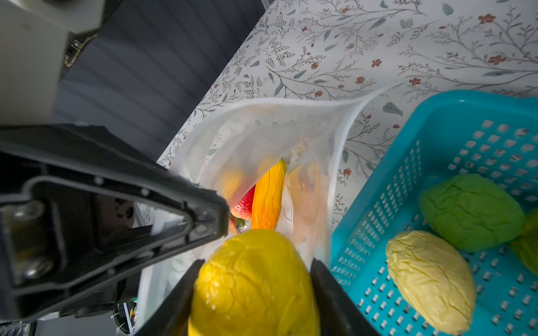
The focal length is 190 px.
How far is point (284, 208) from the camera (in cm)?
32.4
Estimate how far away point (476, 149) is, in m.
0.195
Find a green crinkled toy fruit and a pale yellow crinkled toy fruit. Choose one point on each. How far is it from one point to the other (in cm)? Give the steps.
Green crinkled toy fruit: pixel (473, 214), depth ~ 16.9 cm
Pale yellow crinkled toy fruit: pixel (428, 268), depth ~ 17.3 cm
Difference in the image plane ~ 6.0 cm
Depth difference = 17.3 - 16.9 = 0.4 cm
Total distance = sqrt(difference in the image plane**2 + depth difference**2) = sqrt(6.0**2 + 0.4**2) = 6.0 cm
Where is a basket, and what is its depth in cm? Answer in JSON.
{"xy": [468, 132], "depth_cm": 18.8}
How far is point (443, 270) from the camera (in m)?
0.169
